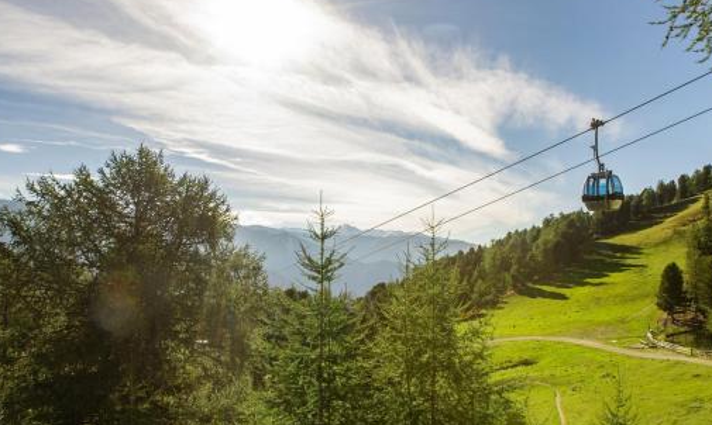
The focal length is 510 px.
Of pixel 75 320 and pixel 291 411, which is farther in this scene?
pixel 75 320

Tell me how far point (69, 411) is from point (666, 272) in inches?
2527

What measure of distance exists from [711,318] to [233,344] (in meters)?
46.7

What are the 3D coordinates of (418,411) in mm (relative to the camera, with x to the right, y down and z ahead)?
(1494, 4769, 11810)

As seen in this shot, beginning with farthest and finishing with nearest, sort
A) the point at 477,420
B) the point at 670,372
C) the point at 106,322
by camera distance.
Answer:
the point at 670,372 → the point at 106,322 → the point at 477,420

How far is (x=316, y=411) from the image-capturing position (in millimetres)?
12245

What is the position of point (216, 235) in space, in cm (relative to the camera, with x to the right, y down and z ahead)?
(-608, 110, 2350)

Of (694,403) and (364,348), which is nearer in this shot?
(364,348)

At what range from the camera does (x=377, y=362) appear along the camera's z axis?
13183mm

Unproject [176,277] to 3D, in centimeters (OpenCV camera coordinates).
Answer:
(-722, 275, 2176)

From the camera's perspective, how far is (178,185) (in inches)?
909

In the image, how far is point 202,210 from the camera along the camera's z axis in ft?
76.2

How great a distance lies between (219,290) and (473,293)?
43.8ft

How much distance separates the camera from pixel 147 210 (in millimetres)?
22520

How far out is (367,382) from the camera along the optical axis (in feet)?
42.0

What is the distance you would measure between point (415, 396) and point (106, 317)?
14.1 m

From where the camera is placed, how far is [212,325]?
76.1ft

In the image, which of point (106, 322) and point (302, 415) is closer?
point (302, 415)

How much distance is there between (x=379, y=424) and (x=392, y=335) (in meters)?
2.18

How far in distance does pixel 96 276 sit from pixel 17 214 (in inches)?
149

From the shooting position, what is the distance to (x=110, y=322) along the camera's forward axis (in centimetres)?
2082

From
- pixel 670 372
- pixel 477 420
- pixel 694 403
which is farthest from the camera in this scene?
pixel 670 372

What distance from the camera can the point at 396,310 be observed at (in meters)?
13.0
